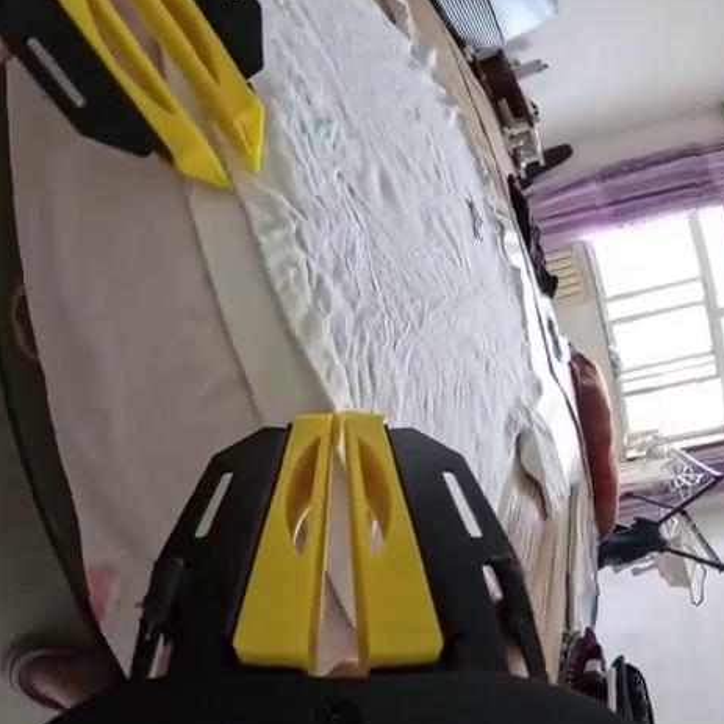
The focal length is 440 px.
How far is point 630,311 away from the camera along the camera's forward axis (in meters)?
3.910

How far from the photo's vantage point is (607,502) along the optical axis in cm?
168.1

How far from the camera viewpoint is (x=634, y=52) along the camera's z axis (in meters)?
2.120

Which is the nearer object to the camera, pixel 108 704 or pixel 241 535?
pixel 108 704

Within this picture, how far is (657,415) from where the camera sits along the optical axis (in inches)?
154.31

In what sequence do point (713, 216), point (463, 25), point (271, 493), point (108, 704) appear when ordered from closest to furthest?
point (108, 704), point (271, 493), point (463, 25), point (713, 216)

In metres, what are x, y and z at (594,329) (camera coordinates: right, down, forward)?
(2.342, -0.333, 4.086)

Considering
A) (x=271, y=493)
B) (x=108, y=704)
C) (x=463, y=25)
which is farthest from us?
(x=463, y=25)

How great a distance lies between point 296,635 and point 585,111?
3980 mm

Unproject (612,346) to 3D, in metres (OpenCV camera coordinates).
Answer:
(2.517, -0.162, 4.041)

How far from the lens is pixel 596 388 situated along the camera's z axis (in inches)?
66.66

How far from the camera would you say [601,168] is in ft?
11.598

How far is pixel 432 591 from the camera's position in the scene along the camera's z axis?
67 mm

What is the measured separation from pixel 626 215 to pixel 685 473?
232.4cm

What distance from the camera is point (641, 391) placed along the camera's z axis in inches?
156.37

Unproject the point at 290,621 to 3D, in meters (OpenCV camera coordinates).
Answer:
(-0.011, 0.041, 0.062)

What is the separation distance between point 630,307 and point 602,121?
178.7 centimetres

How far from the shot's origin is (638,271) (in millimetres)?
3795

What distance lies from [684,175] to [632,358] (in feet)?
6.046

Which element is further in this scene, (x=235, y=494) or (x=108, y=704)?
(x=235, y=494)

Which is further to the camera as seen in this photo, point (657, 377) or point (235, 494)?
point (657, 377)

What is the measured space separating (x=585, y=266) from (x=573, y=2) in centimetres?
273.5

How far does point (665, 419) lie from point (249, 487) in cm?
495.5
